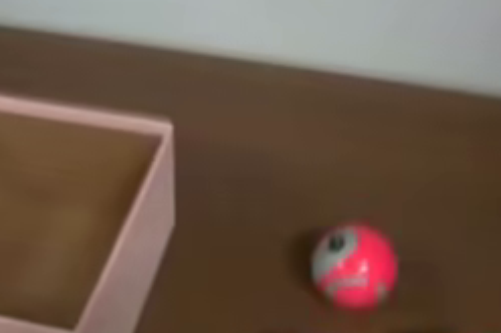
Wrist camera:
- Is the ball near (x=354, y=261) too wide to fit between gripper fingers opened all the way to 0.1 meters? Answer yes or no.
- no
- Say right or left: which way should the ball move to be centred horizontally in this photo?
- left
